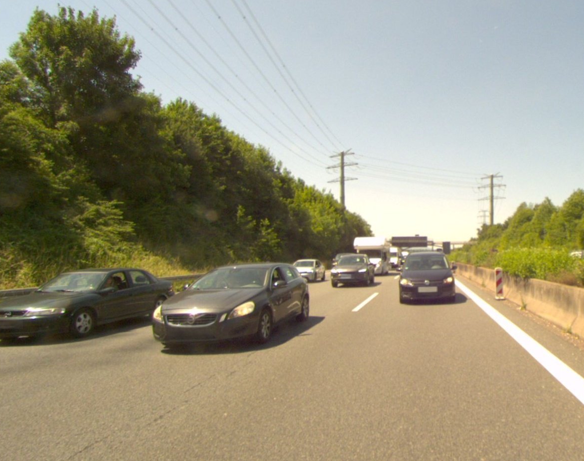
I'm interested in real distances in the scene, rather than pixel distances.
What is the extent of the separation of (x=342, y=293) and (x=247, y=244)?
29.9m

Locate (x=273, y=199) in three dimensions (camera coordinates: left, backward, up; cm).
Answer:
(141, -5599, 341)

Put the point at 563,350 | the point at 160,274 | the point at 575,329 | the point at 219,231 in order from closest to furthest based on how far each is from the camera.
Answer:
the point at 563,350, the point at 575,329, the point at 160,274, the point at 219,231

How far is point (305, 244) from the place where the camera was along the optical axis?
2595 inches

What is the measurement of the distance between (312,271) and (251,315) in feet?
66.9

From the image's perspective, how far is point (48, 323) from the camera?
10.4 metres

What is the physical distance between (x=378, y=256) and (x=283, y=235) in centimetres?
2629

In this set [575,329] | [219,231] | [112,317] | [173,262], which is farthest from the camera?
[219,231]

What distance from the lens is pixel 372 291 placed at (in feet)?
65.9

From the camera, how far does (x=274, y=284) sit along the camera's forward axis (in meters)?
11.2

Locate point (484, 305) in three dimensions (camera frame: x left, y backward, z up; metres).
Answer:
(-5.86, -12.89, -2.30)

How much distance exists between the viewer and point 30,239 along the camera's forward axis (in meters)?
25.1

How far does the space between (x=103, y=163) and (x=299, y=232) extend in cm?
2804

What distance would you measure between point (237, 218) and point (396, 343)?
4545 cm

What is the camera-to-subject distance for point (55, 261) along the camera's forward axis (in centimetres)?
2415

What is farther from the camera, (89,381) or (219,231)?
(219,231)

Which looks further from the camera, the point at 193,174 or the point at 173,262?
the point at 193,174

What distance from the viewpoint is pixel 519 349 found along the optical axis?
6807 mm

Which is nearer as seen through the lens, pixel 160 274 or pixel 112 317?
pixel 112 317

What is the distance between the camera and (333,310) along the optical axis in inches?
557

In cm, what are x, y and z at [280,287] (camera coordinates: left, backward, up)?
(13, -1023, -123)

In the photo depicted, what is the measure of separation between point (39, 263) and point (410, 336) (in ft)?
63.1

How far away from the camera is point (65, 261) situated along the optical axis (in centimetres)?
2512
